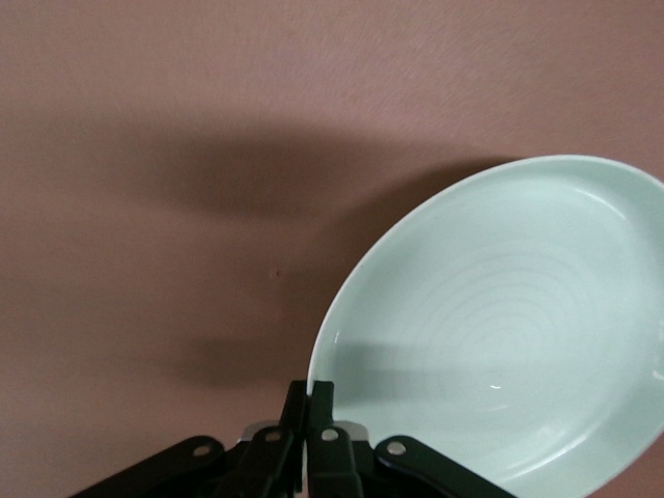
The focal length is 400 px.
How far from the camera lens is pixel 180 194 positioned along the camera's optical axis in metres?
0.163

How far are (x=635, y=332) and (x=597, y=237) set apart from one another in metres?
0.057

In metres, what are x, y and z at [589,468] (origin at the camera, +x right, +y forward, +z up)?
(0.128, 0.200, -0.108)

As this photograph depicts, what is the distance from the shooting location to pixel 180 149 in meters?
0.157

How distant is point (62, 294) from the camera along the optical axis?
17.6cm

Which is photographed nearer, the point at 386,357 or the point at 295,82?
the point at 295,82

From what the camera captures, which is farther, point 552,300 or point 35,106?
point 552,300

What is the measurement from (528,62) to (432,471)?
5.71 inches

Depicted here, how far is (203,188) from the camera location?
0.162m

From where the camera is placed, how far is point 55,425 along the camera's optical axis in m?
0.199

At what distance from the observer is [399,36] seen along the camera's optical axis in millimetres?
146

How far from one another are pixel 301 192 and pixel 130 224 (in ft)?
0.238

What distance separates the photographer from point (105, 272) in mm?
173

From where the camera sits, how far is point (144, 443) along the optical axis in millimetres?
204

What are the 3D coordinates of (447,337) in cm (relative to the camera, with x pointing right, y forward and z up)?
(5.1, 18.3, -3.8)

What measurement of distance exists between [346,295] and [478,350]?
0.074m

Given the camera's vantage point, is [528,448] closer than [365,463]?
No
